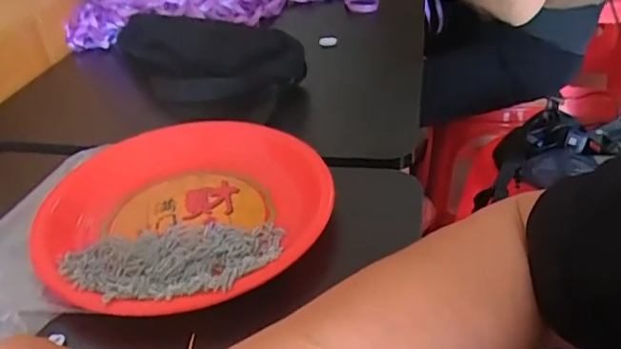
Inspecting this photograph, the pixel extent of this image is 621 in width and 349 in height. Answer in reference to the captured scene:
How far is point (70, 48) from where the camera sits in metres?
0.746

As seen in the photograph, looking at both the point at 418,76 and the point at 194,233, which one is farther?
the point at 418,76

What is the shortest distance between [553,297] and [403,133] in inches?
39.35

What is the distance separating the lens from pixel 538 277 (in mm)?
298

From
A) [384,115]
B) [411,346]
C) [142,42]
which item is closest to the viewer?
[411,346]

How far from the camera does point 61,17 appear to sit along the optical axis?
731mm

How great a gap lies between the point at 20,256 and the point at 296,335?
26.2 centimetres

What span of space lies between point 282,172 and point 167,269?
5.18 inches

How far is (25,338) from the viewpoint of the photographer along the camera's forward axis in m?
0.196

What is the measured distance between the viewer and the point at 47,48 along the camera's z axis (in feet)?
2.377

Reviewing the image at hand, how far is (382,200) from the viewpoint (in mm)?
513

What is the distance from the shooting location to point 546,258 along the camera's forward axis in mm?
295

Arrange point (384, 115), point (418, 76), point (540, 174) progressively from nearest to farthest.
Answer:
point (540, 174)
point (418, 76)
point (384, 115)

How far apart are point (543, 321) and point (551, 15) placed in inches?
37.21

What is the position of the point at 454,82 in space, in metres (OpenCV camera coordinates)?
(0.285, -0.182, 1.071)

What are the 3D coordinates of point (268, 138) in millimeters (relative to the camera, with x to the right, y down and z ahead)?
(-39, -33, 497)

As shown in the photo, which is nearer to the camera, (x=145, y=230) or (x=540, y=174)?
(x=145, y=230)

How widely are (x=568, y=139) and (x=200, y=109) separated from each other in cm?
63.0

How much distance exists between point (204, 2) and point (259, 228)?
408 millimetres

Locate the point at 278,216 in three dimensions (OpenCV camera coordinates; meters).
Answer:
(-0.026, 0.035, 0.445)

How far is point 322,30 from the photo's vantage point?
0.886 metres

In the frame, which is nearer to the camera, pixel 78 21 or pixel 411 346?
pixel 411 346

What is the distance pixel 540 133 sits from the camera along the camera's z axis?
3.044 feet
